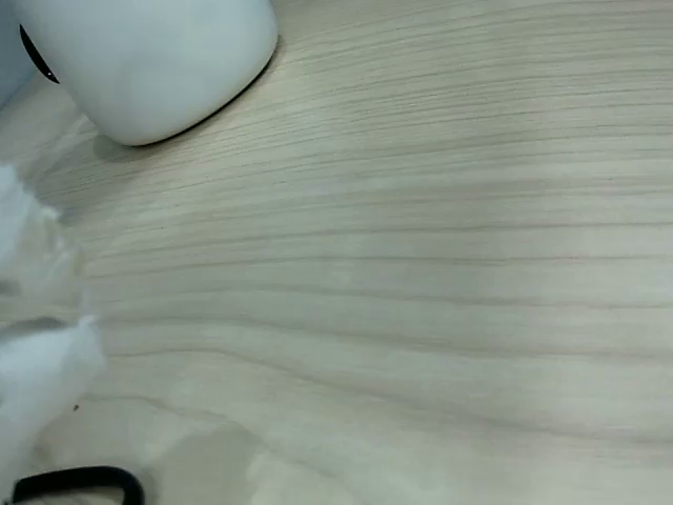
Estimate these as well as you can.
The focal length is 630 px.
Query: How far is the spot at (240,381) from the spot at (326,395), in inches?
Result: 0.5 in
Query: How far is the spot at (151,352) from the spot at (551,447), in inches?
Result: 2.5 in
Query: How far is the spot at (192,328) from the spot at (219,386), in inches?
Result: 0.6 in
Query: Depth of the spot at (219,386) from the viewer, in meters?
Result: 0.081 m
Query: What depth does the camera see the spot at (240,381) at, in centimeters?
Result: 8.0 cm
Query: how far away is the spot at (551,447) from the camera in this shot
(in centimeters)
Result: 5.7 cm
